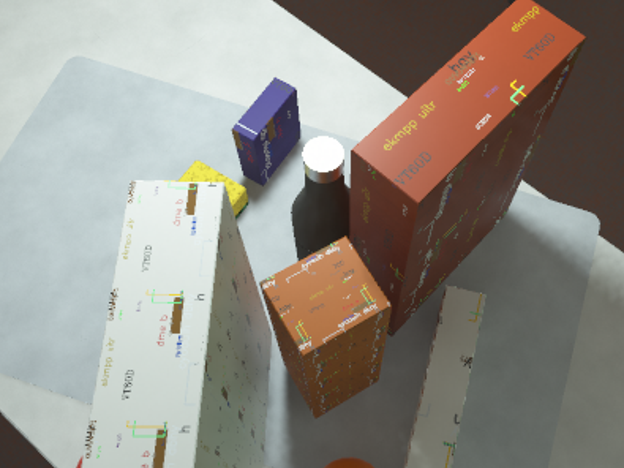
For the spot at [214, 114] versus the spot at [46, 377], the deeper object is the spot at [214, 114].
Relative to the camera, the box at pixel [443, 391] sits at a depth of 62 centimeters.
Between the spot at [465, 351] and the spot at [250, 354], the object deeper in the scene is the spot at [465, 351].
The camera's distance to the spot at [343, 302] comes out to 48 centimeters.
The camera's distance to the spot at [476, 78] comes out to 47 centimeters.
